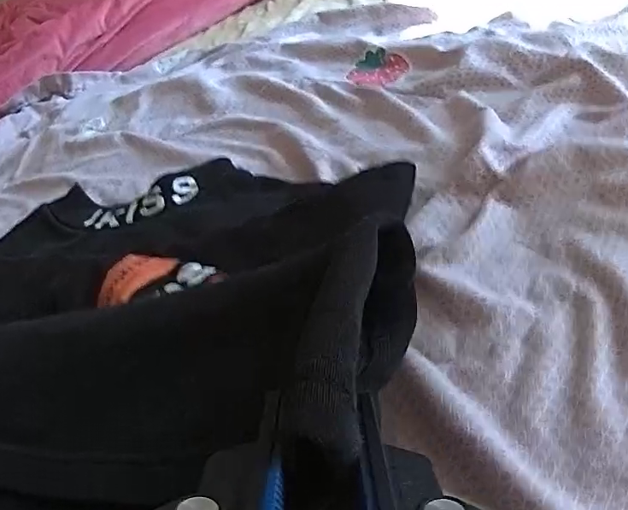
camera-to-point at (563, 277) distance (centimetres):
21
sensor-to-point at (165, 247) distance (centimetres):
30
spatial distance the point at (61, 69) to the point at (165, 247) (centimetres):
72
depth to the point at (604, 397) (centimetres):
16
